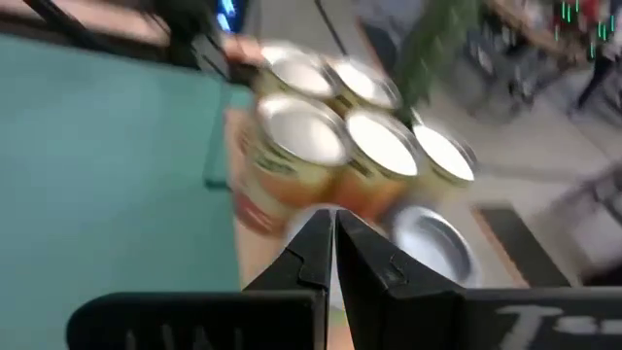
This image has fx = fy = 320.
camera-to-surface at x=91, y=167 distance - 0.40 m
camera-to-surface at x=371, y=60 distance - 2.98 m
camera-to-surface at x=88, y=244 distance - 0.34 m
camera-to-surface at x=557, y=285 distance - 1.93 m
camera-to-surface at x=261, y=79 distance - 0.26 m
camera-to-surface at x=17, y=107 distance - 0.41 m
